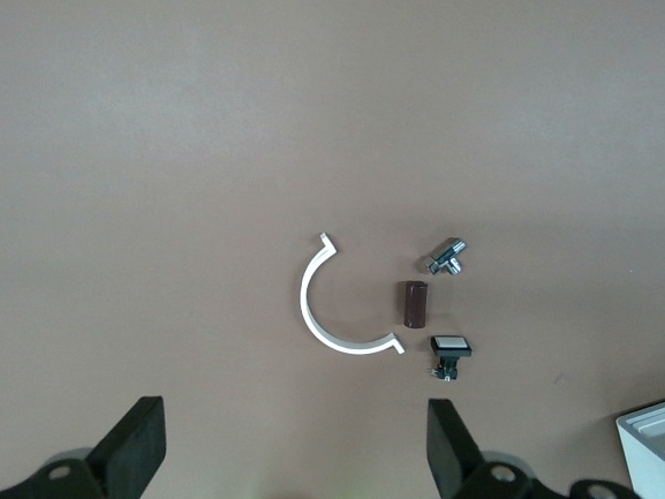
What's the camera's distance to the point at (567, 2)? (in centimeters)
56.0
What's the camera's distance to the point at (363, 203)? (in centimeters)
60.2
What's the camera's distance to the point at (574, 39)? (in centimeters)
56.9
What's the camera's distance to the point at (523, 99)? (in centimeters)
58.2
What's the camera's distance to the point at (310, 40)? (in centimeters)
55.9
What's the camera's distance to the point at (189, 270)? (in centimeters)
61.3
